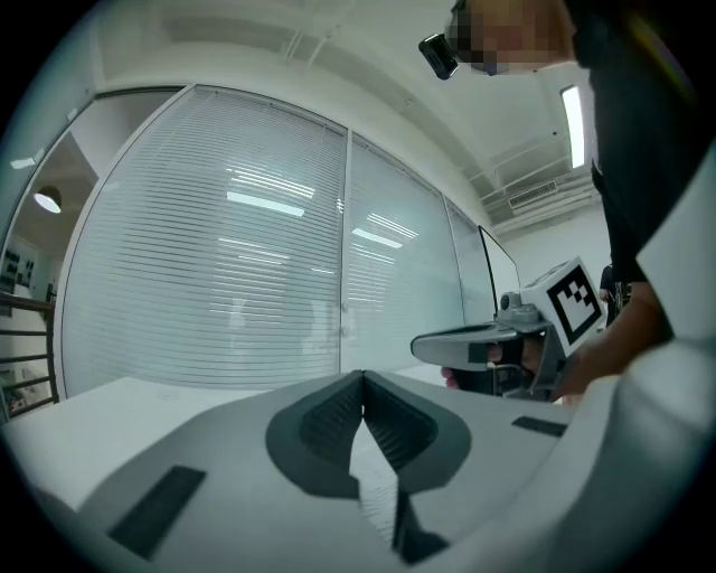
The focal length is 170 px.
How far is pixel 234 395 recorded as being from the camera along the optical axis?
1.223 feet

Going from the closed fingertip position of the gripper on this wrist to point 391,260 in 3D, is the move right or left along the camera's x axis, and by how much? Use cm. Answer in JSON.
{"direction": "right", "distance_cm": 15.3}

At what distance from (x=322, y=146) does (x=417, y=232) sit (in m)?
0.763

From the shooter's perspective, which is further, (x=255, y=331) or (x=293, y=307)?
(x=293, y=307)

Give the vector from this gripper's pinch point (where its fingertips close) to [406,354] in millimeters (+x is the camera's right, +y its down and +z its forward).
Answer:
(227, 278, 682)

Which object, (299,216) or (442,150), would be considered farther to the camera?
(442,150)

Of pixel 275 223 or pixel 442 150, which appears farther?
pixel 442 150

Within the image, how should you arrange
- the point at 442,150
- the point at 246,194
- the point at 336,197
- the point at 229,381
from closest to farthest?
the point at 229,381
the point at 246,194
the point at 336,197
the point at 442,150

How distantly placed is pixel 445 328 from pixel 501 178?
10.637ft

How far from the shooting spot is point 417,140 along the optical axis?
1573 mm

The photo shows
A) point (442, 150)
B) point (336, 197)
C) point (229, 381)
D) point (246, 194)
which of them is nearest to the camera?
point (229, 381)

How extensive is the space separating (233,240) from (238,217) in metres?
0.088

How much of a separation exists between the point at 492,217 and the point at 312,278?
4054 mm

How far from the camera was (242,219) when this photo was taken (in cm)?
49.7

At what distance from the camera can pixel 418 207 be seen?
3.641ft

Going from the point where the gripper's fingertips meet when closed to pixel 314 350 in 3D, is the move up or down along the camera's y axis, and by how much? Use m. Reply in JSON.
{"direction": "down", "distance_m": 0.171}

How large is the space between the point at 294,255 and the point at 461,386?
0.599 meters

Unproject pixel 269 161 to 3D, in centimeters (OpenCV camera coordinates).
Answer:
(-38.6, -54.0, 57.3)

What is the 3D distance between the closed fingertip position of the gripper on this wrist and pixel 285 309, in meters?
0.501

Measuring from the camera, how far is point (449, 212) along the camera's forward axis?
4.651ft

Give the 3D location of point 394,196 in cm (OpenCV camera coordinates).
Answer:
(21.9, -57.4, 97.3)

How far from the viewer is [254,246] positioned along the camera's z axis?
0.511 metres

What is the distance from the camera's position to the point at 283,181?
601 mm

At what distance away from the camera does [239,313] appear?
458 millimetres

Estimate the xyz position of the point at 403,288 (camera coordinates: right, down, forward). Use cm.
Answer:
(22.8, 0.3, 85.9)

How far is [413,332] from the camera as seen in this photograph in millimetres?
842

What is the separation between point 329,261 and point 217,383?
0.573 m
